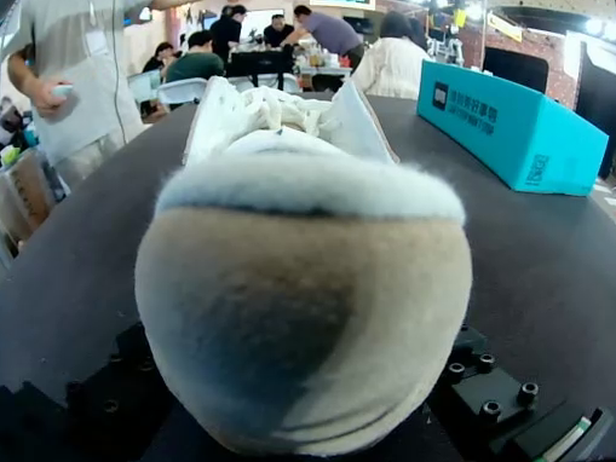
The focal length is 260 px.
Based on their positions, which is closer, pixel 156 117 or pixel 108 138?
pixel 108 138

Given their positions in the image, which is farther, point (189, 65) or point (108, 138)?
point (189, 65)

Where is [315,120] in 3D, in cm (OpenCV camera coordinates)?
(0.5, -7.4, 15.9)

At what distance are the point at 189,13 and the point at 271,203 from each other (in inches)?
184.23

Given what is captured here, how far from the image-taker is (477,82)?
0.955 feet

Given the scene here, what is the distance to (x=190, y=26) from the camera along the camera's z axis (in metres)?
2.760

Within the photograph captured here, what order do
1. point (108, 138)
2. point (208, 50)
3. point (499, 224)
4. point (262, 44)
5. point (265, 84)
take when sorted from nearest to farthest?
1. point (499, 224)
2. point (108, 138)
3. point (265, 84)
4. point (208, 50)
5. point (262, 44)

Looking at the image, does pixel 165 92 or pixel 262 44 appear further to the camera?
pixel 262 44

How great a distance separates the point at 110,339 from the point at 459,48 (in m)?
4.565

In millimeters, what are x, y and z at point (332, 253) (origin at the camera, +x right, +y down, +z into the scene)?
(4, 4, 43)

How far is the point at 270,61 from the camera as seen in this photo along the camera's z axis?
1.028 metres

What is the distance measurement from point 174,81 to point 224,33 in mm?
986

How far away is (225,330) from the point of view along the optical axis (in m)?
0.040

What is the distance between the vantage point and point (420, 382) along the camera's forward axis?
0.049 metres

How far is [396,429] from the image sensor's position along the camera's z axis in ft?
0.289

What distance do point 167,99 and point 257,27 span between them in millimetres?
3412

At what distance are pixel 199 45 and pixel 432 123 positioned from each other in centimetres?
172.2

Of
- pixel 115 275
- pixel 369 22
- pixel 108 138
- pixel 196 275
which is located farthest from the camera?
pixel 369 22

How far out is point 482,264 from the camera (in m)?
0.169

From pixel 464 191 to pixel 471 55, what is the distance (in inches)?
219.50

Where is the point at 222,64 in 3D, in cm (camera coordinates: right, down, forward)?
(-54.3, -105.2, 130.2)

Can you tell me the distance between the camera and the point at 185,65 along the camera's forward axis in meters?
1.249

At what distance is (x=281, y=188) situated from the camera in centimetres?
4.5
